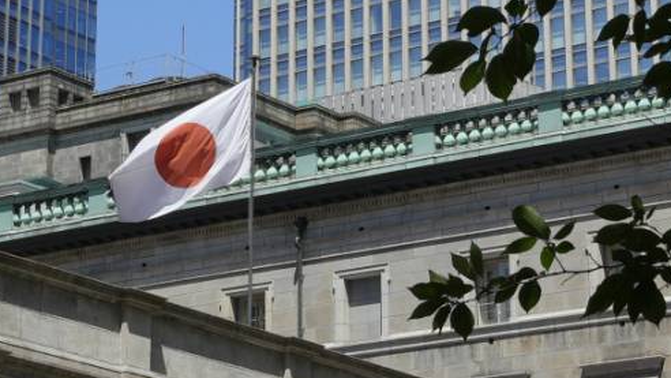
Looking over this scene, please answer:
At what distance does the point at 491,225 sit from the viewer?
155ft

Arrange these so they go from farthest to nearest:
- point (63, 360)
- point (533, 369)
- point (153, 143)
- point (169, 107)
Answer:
point (169, 107), point (533, 369), point (153, 143), point (63, 360)

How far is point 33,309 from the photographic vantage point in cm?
2728

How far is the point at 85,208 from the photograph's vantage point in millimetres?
52691

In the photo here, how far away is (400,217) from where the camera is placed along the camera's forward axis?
1901 inches

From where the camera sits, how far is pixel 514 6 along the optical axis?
12.3 meters

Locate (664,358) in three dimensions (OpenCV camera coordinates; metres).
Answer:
(6.91, 3.56, 44.77)

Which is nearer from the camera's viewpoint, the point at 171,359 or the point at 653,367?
the point at 171,359

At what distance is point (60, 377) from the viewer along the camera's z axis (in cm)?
2690

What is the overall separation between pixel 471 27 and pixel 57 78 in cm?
6193

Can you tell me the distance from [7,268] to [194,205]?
77.4ft

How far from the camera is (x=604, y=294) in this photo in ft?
37.7

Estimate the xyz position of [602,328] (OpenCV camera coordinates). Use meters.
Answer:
(5.68, 2.97, 45.40)

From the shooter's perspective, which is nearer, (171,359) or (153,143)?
(171,359)

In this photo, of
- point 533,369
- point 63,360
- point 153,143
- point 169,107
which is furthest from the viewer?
point 169,107

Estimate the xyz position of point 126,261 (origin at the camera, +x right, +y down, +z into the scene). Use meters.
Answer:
(-5.16, 1.78, 51.88)

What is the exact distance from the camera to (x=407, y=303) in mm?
47636

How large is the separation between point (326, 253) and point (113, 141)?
1693cm

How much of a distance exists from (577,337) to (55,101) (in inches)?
1191

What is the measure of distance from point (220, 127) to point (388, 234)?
958cm

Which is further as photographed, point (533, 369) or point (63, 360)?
point (533, 369)

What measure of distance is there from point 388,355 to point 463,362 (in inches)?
70.5

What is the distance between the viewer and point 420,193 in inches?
1899
